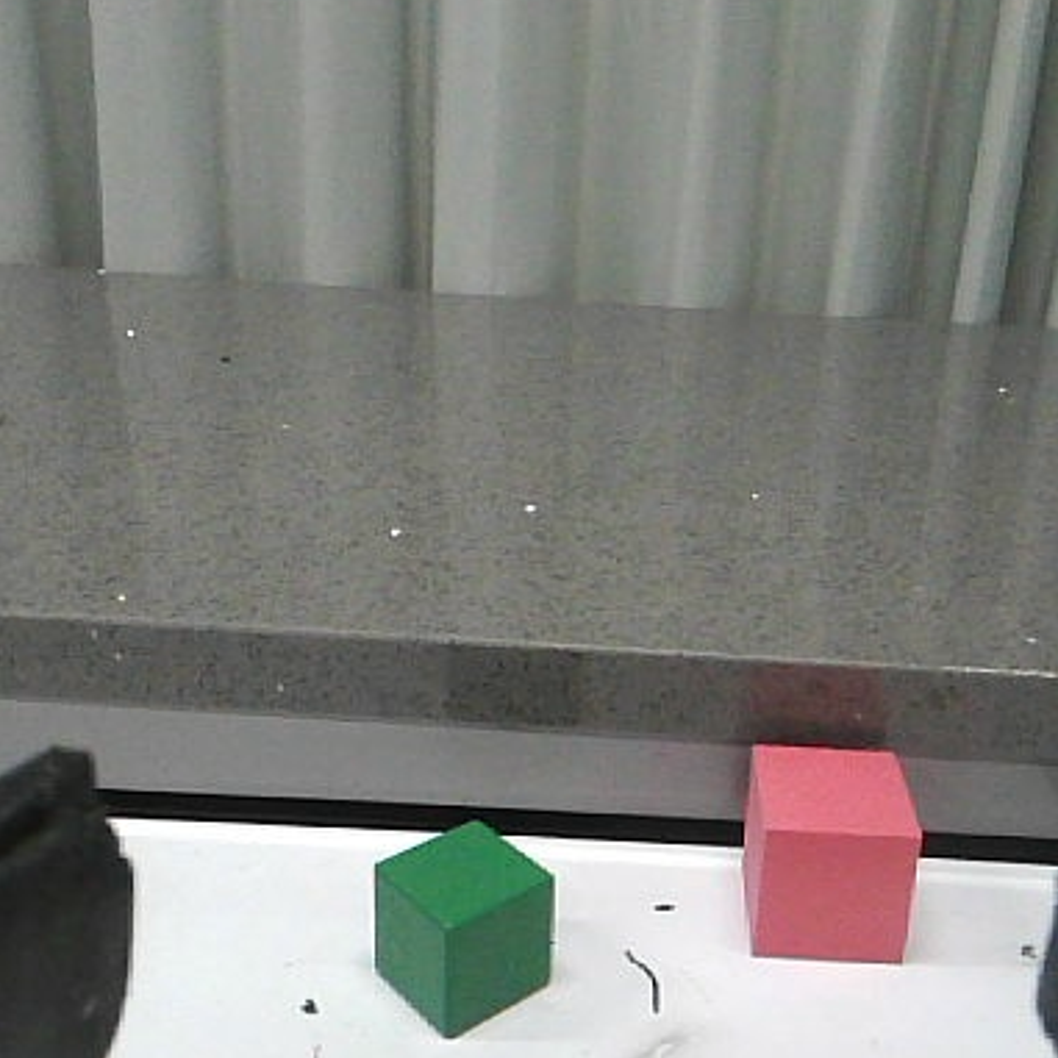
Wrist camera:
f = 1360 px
Is the pixel column number of the pink block at (834, 837) higher than that of the image's centre column?
yes
If this photo were mirrored left-to-right, would the pink block at (834, 837) appear on the right or left of the green cube at (465, 906)?
left
